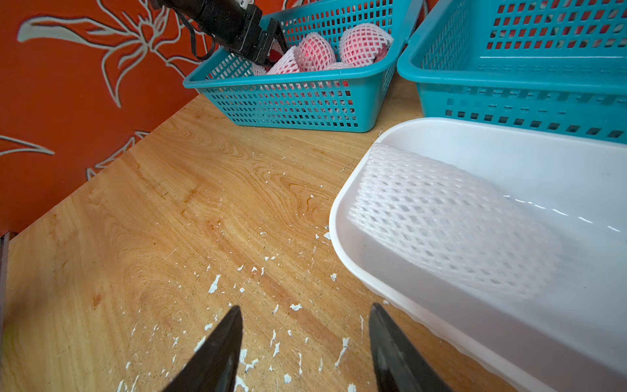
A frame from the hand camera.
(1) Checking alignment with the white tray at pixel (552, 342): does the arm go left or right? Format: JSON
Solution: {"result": "right"}
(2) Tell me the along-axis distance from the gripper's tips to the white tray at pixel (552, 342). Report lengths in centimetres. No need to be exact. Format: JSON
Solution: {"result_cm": 3}
